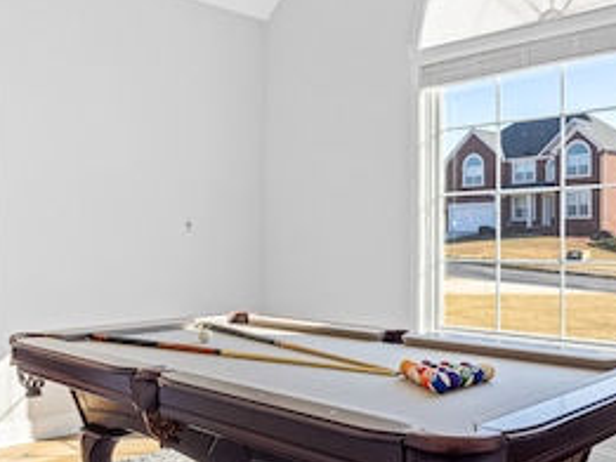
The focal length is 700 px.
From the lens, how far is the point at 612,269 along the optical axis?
357cm

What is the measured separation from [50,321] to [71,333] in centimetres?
149

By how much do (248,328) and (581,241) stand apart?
6.26 ft

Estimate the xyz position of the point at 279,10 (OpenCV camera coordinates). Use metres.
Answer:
(-0.20, -1.66, 5.35)

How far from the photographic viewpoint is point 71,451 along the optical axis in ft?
13.4

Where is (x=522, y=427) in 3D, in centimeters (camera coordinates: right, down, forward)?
(46, 42, 146)

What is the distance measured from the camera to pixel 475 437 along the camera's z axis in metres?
1.36

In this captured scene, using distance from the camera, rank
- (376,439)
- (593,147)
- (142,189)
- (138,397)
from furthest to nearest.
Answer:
(142,189) > (593,147) > (138,397) > (376,439)

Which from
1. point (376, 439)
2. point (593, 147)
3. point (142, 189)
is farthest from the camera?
point (142, 189)

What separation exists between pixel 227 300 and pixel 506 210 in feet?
7.21

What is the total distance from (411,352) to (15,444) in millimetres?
2820

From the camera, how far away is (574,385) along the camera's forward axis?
6.23ft

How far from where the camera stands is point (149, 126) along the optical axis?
16.0ft

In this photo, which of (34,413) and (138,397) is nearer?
(138,397)

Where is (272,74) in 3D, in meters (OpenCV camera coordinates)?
(-0.25, -1.19, 5.42)

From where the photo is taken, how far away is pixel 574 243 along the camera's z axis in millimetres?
3771

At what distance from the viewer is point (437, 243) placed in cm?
432

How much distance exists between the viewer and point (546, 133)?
4.06 metres

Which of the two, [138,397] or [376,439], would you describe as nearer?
[376,439]

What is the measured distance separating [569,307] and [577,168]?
79 centimetres

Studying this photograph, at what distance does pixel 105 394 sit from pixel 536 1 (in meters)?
3.02

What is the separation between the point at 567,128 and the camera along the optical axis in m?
3.87

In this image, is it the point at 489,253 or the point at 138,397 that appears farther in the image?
the point at 489,253
